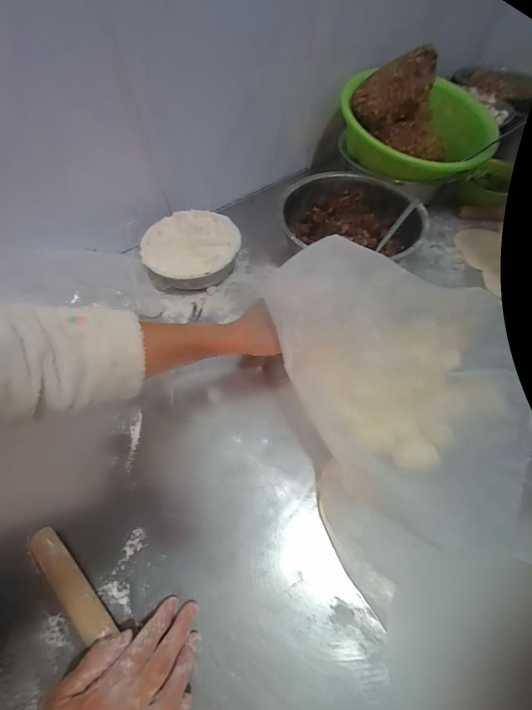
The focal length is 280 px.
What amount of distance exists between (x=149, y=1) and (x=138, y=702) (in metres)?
0.566

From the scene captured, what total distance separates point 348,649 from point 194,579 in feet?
0.577

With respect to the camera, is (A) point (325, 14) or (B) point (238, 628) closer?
(B) point (238, 628)

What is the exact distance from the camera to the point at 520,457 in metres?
0.375

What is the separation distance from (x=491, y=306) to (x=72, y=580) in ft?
2.337

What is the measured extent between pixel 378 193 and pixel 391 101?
171 millimetres

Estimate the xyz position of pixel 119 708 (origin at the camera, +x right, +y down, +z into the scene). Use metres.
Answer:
(-0.124, 0.298, 0.233)

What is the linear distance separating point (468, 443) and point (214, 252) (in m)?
0.493

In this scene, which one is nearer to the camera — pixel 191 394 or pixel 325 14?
pixel 191 394

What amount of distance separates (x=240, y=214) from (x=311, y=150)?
0.306 metres

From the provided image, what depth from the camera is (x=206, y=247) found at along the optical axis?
19.98 inches

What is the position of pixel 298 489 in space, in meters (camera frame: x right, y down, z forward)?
(0.043, 0.175, 0.357)

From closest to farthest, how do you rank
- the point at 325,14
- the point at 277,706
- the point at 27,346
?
the point at 27,346 → the point at 277,706 → the point at 325,14

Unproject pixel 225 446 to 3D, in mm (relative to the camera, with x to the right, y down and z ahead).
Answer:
(-57, 130, 390)

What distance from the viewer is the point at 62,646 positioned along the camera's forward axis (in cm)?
28.6

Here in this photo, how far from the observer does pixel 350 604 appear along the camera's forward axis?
11.94 inches

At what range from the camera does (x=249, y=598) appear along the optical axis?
30.6 centimetres

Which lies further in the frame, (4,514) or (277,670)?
(4,514)

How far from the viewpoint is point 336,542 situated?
0.329m

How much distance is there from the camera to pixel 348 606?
0.303 m

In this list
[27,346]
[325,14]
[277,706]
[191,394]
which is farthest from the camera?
[325,14]

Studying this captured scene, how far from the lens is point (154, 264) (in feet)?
1.537

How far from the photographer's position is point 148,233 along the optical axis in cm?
49.7
